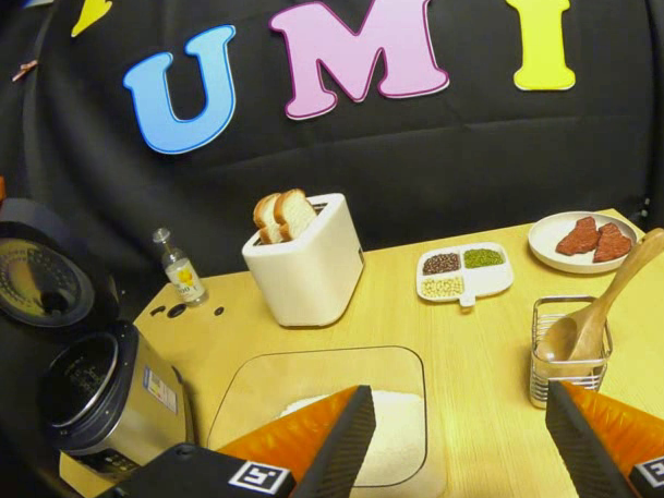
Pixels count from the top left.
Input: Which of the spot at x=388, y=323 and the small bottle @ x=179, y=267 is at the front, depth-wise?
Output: The spot at x=388, y=323.
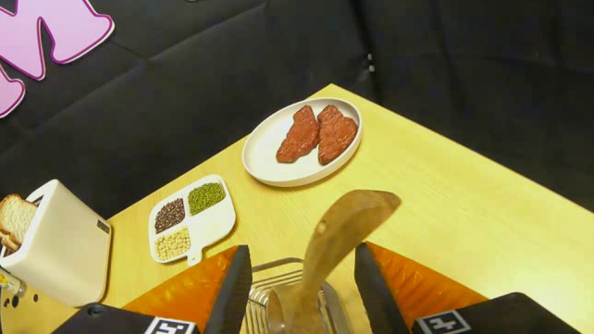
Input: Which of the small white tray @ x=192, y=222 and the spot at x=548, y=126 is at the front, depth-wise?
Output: The small white tray @ x=192, y=222.
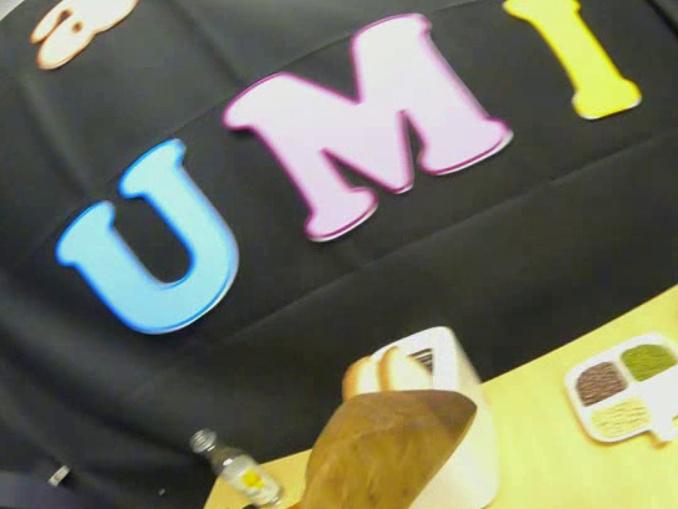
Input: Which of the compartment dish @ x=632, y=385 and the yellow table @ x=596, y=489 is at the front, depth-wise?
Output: The yellow table.
